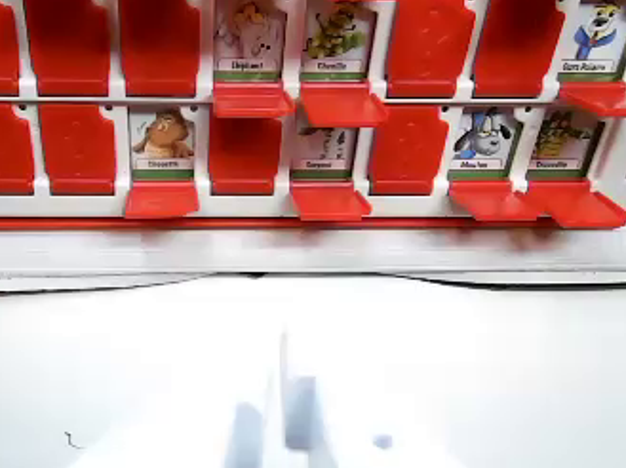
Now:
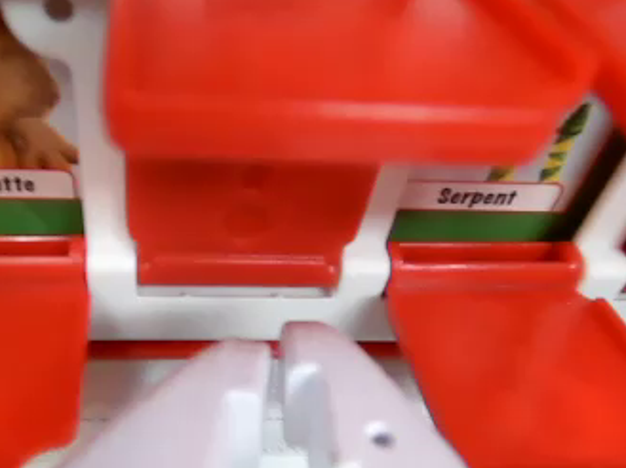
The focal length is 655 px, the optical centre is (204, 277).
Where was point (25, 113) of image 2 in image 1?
[178, 139]
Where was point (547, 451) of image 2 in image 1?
[325, 214]
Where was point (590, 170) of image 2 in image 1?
[350, 153]
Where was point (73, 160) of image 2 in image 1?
[191, 154]
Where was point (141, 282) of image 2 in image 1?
[212, 190]
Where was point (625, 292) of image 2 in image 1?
[371, 193]
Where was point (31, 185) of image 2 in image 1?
[177, 164]
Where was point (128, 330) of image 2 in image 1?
[206, 212]
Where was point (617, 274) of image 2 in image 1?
[364, 185]
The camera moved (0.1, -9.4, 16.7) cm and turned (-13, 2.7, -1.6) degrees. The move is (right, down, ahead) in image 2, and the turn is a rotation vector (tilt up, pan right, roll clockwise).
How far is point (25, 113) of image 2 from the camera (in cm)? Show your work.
Match in image 1: (178, 139)
Lens distortion: small
Without the rotation = (178, 139) rotated by (13, -2.7, 1.6) degrees = (150, -29)
Disparity in y = -29 - 113 = -142 px
Pixels from centre = -29 - 277 = -306 px
Depth = (focal length * move down - pixels from centre * move ahead) / disparity = (655 * (-9.4) - (-306) * 16.7) / (-142) = (-6157 - (-5110.2)) / (-142) = -1046.8 / (-142) = 7.4 cm
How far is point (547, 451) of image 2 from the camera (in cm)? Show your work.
Match in image 1: (325, 214)
Lens distortion: small
Without the rotation = (325, 214) rotated by (13, -2.7, 1.6) degrees = (302, 62)
Disparity in y = 62 - 451 = -389 px
Pixels from centre = 62 - 277 = -215 px
Depth = (focal length * move down - pixels from centre * move ahead) / disparity = (655 * (-9.4) - (-215) * 16.7) / (-389) = (-6157 - (-3590.5)) / (-389) = -2566.5 / (-389) = 6.6 cm
